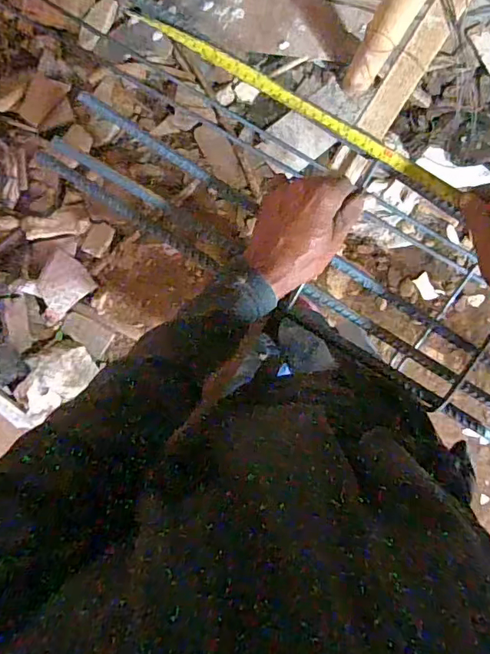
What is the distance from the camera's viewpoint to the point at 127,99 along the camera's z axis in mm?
1353

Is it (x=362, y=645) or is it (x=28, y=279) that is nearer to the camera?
(x=362, y=645)

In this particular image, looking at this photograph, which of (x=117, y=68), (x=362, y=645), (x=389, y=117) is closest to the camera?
(x=362, y=645)

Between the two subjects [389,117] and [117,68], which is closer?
[389,117]

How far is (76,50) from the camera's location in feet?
4.38

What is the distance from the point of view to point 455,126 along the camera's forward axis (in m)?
1.16

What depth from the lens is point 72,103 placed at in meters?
1.37

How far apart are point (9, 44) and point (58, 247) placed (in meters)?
0.60

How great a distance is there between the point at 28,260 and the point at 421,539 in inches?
51.19

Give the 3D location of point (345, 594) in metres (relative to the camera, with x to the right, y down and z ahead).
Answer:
(0.083, 0.204, 0.430)

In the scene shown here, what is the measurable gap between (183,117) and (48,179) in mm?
430

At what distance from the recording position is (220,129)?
1.32 meters

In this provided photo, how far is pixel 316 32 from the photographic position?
118.5 cm

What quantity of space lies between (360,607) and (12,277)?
1.30 m

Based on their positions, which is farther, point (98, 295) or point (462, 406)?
point (98, 295)

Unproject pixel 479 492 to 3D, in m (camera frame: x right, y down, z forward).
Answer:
(0.238, 0.159, 0.512)

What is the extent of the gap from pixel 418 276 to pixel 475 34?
647 mm

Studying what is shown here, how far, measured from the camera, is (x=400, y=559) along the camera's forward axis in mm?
432

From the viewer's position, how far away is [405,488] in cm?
46.2

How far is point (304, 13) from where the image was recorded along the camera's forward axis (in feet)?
3.83

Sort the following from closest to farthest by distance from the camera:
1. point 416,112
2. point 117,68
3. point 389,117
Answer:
1. point 389,117
2. point 416,112
3. point 117,68

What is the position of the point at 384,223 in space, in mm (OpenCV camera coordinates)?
(387, -292, 1288)

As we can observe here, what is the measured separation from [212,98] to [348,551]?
1.21 meters
